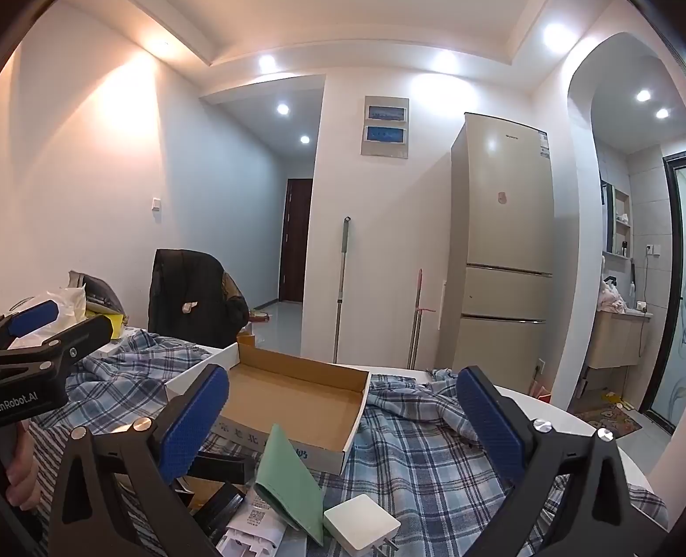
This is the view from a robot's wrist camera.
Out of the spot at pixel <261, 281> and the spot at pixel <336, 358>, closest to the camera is the spot at pixel <336, 358>.
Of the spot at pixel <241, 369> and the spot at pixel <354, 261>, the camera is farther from the spot at pixel <354, 261>.
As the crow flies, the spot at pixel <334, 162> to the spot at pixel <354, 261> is 0.7 m.
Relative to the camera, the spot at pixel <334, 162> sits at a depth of 1.7 m.
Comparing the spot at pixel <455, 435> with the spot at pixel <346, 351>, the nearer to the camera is the spot at pixel <455, 435>.
